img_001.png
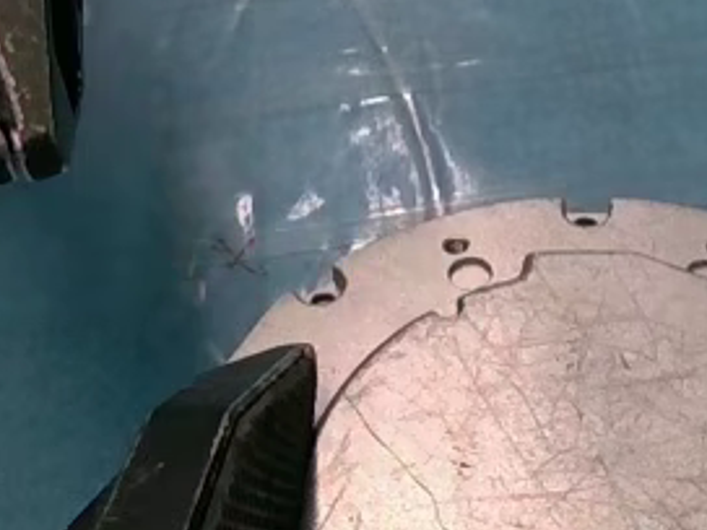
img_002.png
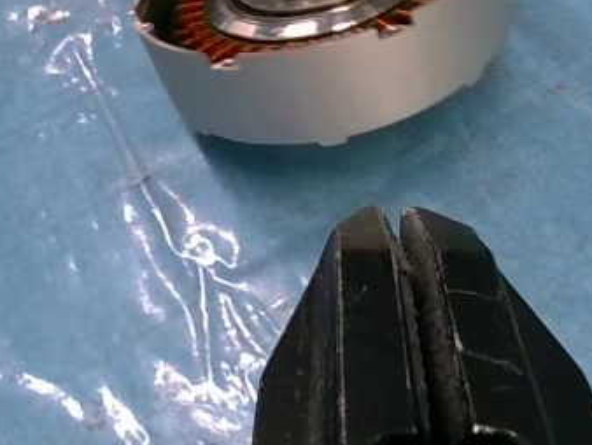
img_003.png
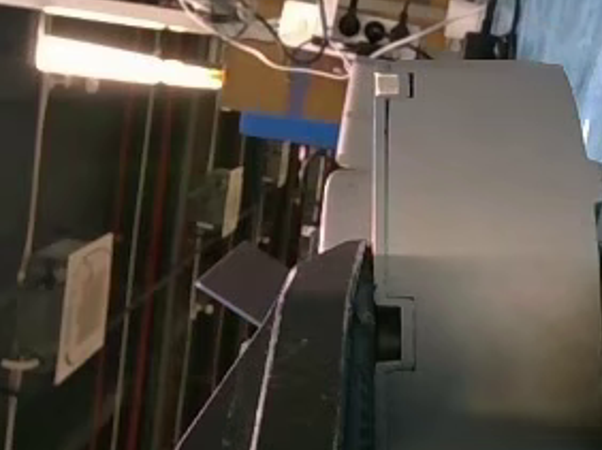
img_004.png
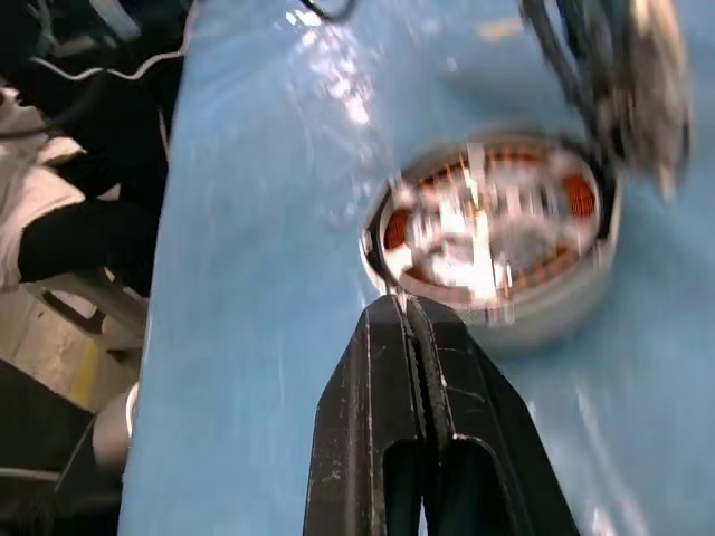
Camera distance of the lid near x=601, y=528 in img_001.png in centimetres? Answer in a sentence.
The image puts the lid near x=601, y=528 in img_001.png at a depth of 8.4 cm.
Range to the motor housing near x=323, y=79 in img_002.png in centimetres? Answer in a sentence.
The image puts the motor housing near x=323, y=79 in img_002.png at a depth of 14.6 cm.
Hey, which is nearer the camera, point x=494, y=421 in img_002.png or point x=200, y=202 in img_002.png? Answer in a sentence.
Checking point x=494, y=421 in img_002.png against point x=200, y=202 in img_002.png, the one with less depth is point x=494, y=421 in img_002.png.
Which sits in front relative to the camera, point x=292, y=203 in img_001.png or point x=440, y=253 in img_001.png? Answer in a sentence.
Comparing point x=292, y=203 in img_001.png and point x=440, y=253 in img_001.png, the smaller distance from the camera belongs to point x=440, y=253 in img_001.png.
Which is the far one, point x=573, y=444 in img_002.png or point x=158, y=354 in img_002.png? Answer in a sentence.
Between point x=573, y=444 in img_002.png and point x=158, y=354 in img_002.png, the object deeper in the scene is point x=158, y=354 in img_002.png.
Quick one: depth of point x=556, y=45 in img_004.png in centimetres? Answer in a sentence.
The range from the camera to point x=556, y=45 in img_004.png is 15.2 cm.
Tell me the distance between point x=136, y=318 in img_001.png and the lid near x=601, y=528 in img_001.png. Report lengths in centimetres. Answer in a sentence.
The estimated distance from the lid near x=601, y=528 in img_001.png to point x=136, y=318 in img_001.png is 11.0 cm.
